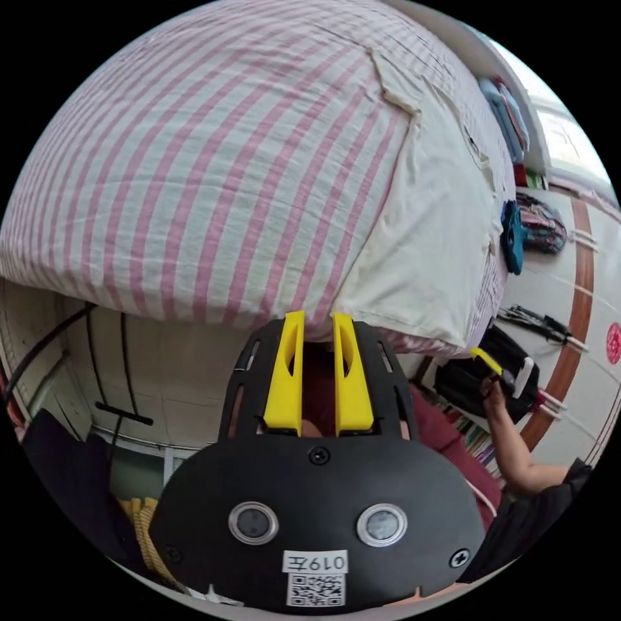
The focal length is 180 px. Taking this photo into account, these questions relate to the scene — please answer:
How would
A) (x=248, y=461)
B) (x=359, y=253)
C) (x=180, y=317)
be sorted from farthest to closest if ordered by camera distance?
(x=359, y=253)
(x=180, y=317)
(x=248, y=461)

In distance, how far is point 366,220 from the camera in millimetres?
227

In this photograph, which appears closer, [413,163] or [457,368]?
[413,163]

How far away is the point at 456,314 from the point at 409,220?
35.1 cm

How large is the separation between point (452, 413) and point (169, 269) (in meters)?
2.40

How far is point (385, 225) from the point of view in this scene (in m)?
0.23

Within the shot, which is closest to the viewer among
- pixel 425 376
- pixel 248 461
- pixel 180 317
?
pixel 248 461

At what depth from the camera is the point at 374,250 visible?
9.17 inches

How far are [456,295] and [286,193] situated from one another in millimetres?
479

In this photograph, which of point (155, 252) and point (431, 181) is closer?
point (155, 252)

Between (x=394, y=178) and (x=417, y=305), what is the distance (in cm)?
23.0

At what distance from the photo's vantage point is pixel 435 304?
35.0cm

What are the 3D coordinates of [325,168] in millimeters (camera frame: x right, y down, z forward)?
(14, -178, 181)

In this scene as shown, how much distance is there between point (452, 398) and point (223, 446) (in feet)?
6.16

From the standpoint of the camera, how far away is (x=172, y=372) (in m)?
0.74

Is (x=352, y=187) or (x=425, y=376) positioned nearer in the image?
(x=352, y=187)

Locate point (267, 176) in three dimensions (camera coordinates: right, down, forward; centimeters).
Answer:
(-4.9, -14.6, 15.7)

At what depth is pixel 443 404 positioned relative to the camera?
62.36 inches

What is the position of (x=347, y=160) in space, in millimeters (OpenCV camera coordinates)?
(46, -202, 187)

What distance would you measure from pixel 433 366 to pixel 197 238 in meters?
2.18

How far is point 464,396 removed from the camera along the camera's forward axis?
1.15 m

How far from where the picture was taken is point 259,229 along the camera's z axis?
0.571 feet

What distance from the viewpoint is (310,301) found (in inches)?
9.21
